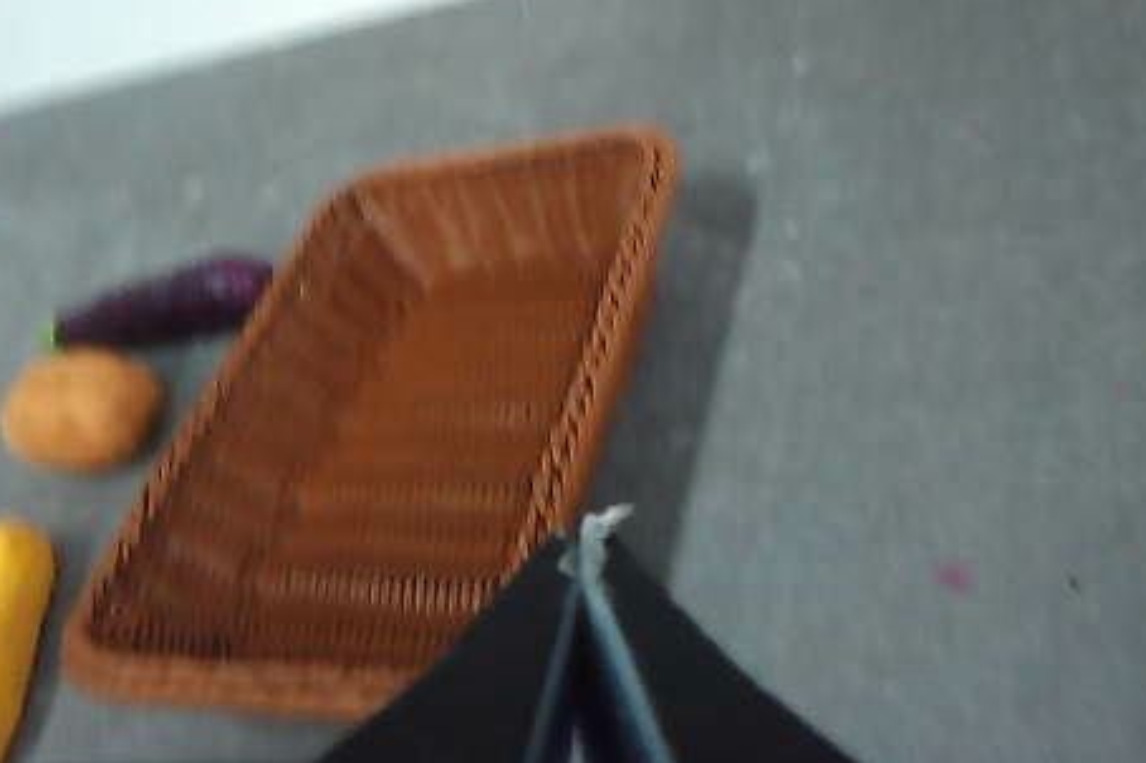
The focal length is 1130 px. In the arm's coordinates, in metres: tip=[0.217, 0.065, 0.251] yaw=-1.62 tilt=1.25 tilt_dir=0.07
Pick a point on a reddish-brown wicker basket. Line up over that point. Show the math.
Reddish-brown wicker basket: pixel (400, 428)
Going straight down, the gripper lands: below the image
Gap right in the image ≈ -0.170 m
Gap up in the image ≈ 0.280 m
Image right, in the arm's axes = (cos(yaw), sin(yaw)) = (cos(-1.62), sin(-1.62)) = (-0.049, -0.999)
Image up, in the arm's axes = (-sin(yaw), cos(yaw)) = (0.999, -0.049)
Move = gap right * image right + gap up * image up = -0.170 * (-0.049, -0.999) + 0.280 * (0.999, -0.049) = (0.288, 0.156) m
Target = tip + move = (0.217, 0.065) + (0.288, 0.156) = (0.505, 0.221) m
Distance to move = sqrt(0.288^2 + 0.156^2) = 0.328 m
Lined up already (within 0.02 m)? 0.328 >= 0.02, so no
